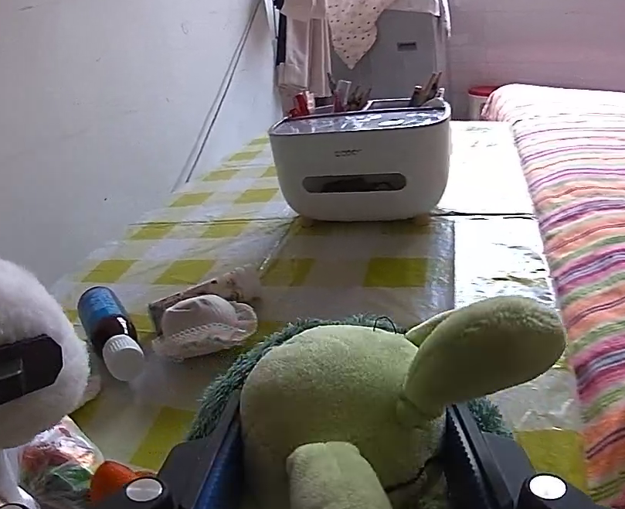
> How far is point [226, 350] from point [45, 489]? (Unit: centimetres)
18.4cm
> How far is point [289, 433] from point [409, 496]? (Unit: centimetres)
2.9cm
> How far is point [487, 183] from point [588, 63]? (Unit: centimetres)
225.0cm
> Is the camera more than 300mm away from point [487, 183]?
Yes
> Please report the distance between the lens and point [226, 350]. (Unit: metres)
0.367m
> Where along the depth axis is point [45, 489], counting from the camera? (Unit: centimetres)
21.2cm
